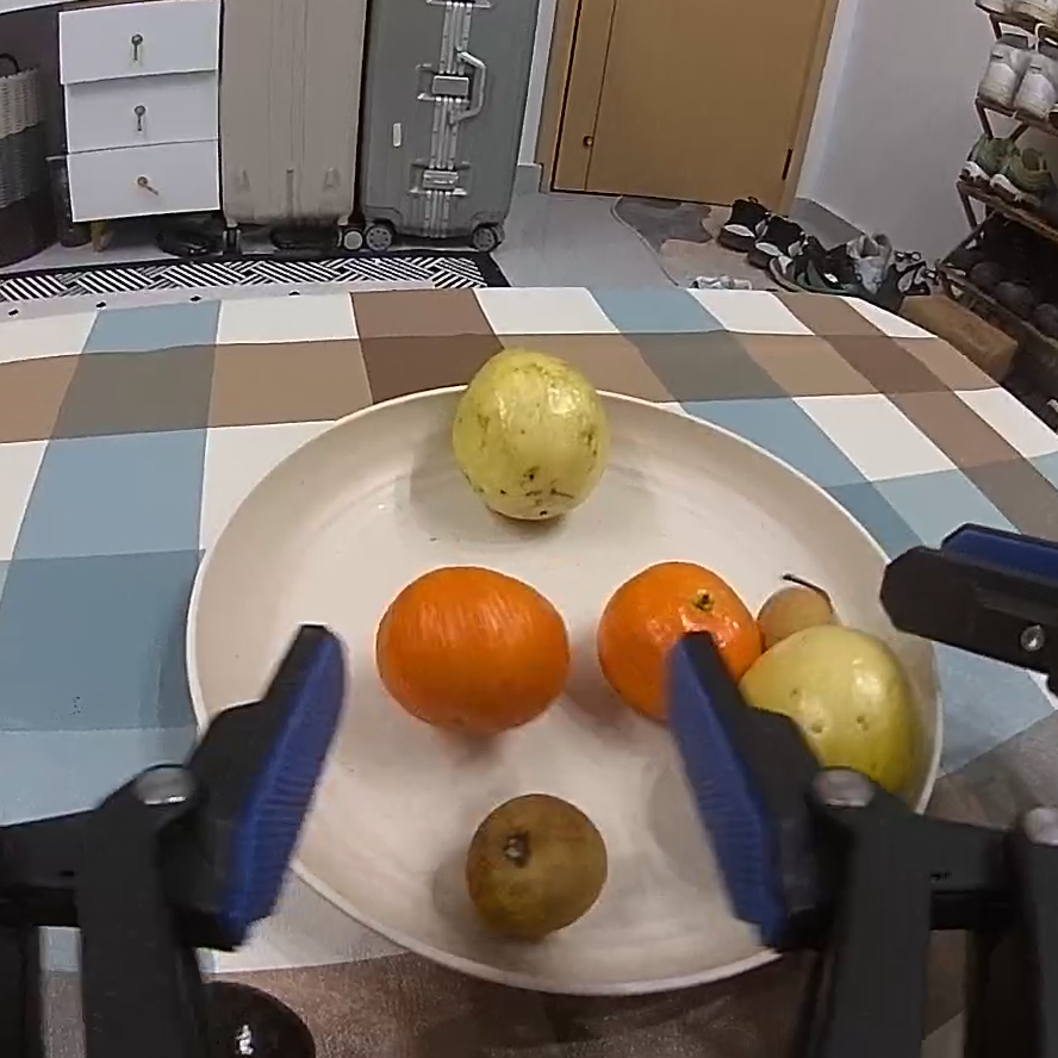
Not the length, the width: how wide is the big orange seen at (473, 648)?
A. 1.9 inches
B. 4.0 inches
A
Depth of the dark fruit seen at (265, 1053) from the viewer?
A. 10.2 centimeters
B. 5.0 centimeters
A
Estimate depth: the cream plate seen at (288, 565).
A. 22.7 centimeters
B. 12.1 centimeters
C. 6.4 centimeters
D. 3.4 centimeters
A
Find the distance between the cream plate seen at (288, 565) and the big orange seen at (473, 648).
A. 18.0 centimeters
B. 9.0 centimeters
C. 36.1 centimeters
B
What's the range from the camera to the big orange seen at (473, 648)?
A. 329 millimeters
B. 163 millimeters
B
